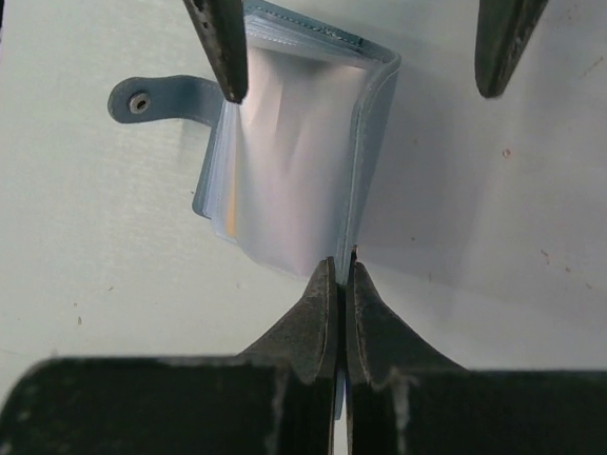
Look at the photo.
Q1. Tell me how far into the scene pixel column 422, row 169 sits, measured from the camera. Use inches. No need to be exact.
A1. 9 in.

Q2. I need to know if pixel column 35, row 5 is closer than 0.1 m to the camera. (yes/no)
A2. No.

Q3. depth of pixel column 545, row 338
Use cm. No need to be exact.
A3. 23 cm.

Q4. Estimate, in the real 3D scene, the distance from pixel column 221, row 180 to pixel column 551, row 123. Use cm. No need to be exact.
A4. 16 cm.

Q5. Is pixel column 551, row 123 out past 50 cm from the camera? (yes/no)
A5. No.

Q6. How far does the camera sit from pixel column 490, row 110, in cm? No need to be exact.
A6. 21 cm.

